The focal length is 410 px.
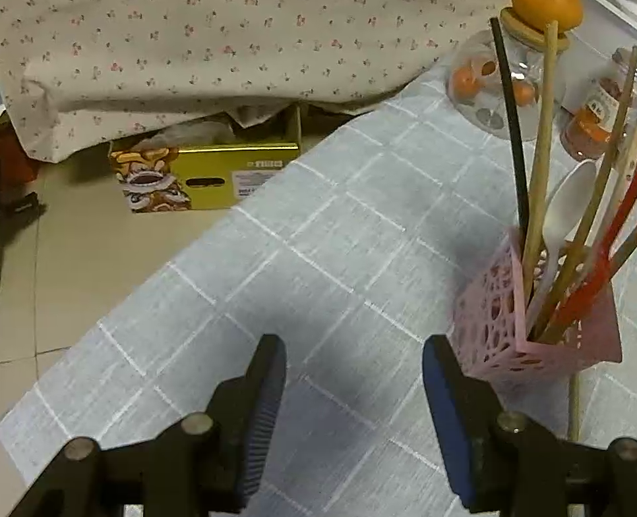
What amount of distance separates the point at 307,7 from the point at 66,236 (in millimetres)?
515

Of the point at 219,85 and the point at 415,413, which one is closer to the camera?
the point at 415,413

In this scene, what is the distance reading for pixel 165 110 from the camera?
1.664ft

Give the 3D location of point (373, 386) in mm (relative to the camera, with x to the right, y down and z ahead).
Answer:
(36, 86, 261)

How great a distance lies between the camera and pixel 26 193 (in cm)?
60.4

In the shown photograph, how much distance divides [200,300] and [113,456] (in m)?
0.21

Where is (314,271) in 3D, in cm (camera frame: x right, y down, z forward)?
(-0.3, 1.0, 30.0)

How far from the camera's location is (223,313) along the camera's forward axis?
0.906 ft

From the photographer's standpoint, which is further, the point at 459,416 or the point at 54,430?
the point at 54,430

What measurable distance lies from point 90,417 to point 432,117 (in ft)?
1.39

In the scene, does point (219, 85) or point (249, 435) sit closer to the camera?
point (249, 435)

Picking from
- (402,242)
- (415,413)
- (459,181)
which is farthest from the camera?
(459,181)

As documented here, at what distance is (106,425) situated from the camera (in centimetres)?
22.6

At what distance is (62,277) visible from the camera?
544mm

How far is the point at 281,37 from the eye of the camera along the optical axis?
50.3 cm

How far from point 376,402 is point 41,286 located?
553 mm

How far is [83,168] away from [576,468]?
79.1 centimetres

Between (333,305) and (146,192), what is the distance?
1.340 ft

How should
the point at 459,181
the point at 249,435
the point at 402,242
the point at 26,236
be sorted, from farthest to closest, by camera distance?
1. the point at 26,236
2. the point at 459,181
3. the point at 402,242
4. the point at 249,435

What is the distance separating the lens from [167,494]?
0.06m

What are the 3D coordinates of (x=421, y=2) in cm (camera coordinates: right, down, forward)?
(15.0, -39.2, 51.6)

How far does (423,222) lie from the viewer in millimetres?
335

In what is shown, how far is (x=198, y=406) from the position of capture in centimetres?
24.2
